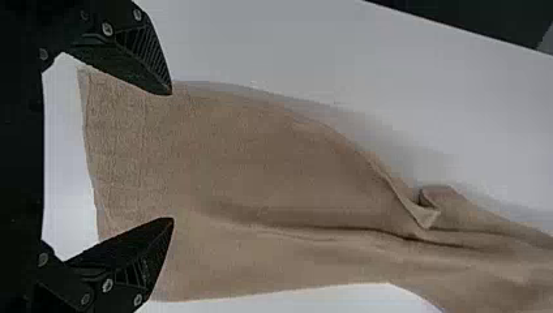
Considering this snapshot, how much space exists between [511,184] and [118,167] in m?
0.471

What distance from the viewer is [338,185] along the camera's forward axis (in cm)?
33.8

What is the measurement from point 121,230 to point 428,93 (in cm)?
40.3

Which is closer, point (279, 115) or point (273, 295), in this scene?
point (279, 115)

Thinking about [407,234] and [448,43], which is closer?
[448,43]

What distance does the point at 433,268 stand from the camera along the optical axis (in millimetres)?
384

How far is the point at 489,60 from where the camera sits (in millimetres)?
279

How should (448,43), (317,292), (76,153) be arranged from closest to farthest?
(448,43) → (76,153) → (317,292)

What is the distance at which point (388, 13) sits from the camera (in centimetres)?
26.2

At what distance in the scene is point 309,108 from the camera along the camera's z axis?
29.9cm

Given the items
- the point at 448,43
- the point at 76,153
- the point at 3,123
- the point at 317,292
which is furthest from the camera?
the point at 317,292

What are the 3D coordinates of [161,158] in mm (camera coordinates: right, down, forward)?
(-137, 4, 324)

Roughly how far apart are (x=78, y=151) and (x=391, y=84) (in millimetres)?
353

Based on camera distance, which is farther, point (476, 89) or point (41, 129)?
point (476, 89)

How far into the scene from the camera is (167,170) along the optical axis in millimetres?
330

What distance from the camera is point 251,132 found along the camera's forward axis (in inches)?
12.33

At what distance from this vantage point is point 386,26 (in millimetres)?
267

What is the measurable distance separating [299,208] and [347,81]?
6.29 inches

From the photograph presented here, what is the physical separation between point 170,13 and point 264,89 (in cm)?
11.2

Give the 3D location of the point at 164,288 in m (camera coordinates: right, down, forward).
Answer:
(-0.170, 0.196, 0.412)

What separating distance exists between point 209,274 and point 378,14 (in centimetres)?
38.1

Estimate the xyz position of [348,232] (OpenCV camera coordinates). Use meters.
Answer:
(0.086, 0.099, 0.359)

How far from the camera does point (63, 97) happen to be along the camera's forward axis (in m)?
0.295
